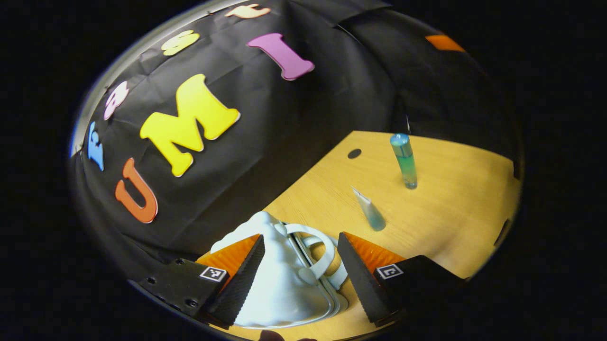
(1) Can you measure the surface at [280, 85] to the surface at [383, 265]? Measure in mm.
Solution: 622 millimeters
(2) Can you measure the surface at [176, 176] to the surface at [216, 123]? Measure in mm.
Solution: 284 millimeters
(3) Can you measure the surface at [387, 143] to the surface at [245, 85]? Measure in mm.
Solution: 564 millimeters
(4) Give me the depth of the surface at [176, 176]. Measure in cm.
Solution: 43.2 centimeters
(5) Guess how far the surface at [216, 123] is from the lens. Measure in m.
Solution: 0.448 meters
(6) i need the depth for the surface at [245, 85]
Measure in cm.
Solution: 44.2 centimeters
